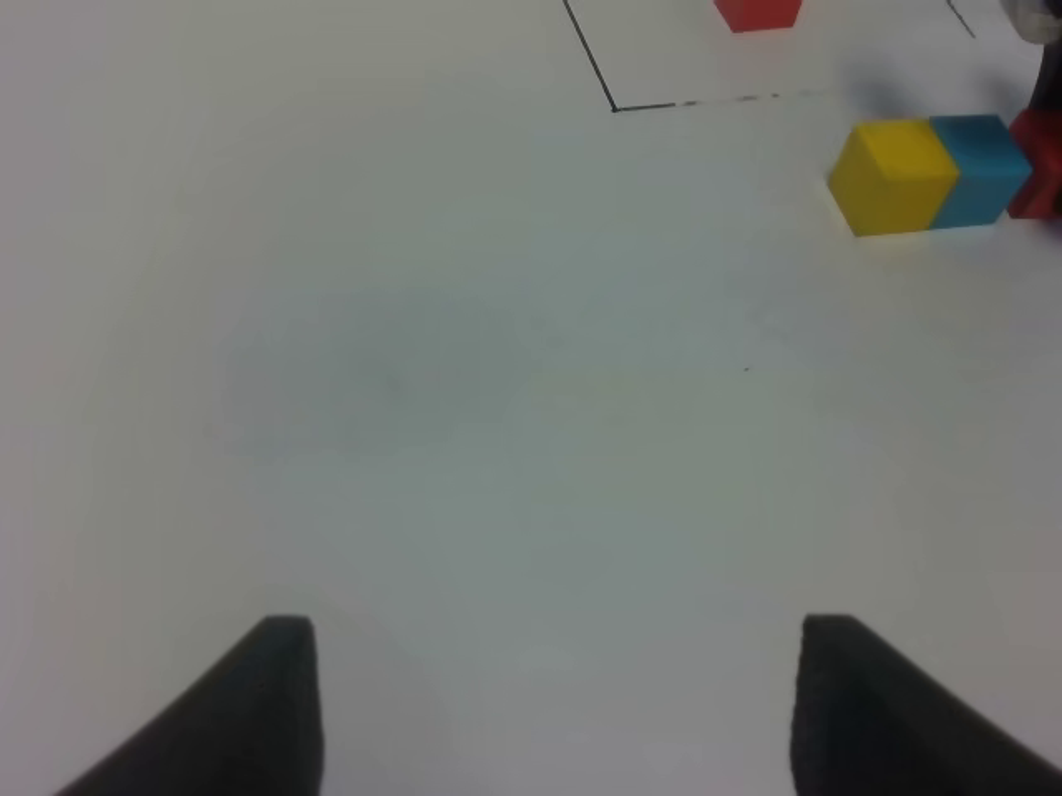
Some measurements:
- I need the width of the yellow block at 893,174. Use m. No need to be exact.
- Approx. 0.06m.
